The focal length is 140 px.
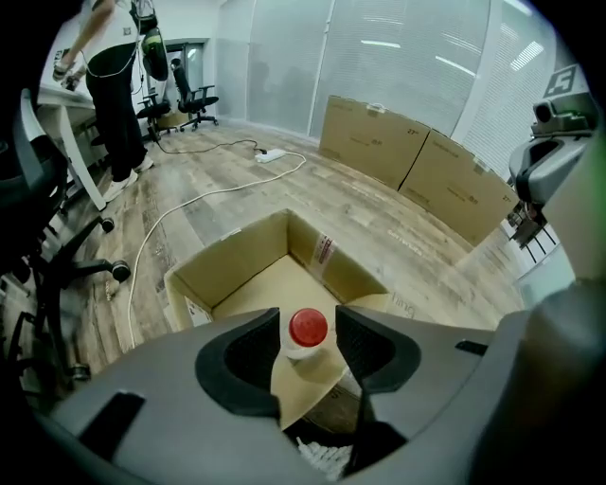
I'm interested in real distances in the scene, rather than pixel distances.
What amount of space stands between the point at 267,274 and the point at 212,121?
301.2 cm

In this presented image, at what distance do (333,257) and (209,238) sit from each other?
0.405 meters

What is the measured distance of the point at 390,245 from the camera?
51.9 centimetres

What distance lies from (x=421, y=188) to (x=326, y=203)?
67.7cm

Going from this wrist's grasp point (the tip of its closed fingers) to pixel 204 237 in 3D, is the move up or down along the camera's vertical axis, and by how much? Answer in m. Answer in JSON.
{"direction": "up", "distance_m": 0.059}

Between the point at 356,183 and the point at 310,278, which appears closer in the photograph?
the point at 310,278

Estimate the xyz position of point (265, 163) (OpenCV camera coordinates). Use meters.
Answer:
(-0.249, -0.480, 0.828)

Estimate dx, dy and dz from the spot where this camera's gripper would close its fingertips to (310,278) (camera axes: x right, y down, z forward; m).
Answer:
(0.006, 0.053, 0.261)

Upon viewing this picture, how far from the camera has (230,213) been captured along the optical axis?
0.513 metres

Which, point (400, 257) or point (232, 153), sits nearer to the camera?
point (400, 257)

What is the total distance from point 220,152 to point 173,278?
1.118 metres

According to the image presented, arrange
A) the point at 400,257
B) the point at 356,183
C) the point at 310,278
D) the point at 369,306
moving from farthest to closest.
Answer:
1. the point at 356,183
2. the point at 400,257
3. the point at 310,278
4. the point at 369,306

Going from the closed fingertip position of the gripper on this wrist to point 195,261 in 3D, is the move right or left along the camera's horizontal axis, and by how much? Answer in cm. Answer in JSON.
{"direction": "left", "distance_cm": 20.4}

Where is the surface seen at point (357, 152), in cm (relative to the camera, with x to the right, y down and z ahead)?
(36.7, -60.4, 88.3)

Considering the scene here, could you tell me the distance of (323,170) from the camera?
0.852 metres

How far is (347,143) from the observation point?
0.884 metres

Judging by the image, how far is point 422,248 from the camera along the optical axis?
0.538 meters

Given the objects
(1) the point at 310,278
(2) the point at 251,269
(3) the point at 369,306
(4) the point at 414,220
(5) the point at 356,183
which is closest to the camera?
(3) the point at 369,306

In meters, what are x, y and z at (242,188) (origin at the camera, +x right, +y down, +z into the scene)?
(-0.294, -0.242, 0.626)

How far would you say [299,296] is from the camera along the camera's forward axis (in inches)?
13.41

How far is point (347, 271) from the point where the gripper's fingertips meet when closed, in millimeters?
188

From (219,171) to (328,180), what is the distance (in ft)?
2.075

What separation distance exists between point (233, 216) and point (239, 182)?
0.259 m

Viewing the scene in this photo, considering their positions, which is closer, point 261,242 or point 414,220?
point 261,242

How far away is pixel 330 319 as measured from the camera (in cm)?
31.1

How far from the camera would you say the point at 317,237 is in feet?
0.992

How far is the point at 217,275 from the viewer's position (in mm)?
264
